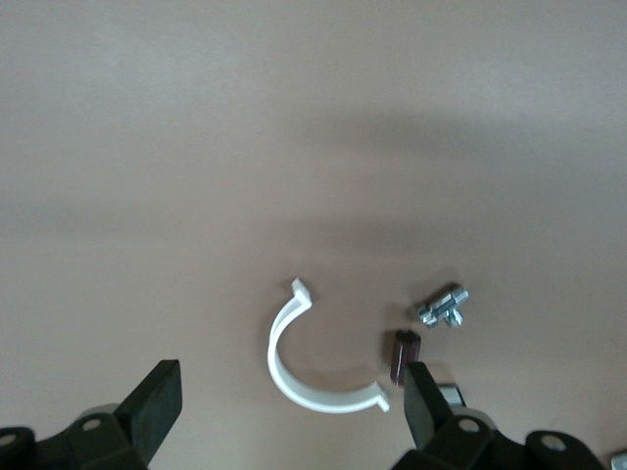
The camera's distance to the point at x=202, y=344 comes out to 43.9 centimetres.
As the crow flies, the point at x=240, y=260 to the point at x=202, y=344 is 11.6 centimetres.
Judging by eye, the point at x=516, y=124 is 37.1 centimetres from the camera.
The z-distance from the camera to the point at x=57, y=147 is 35.5 centimetres.
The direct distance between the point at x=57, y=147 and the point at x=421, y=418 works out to 38.9 centimetres.
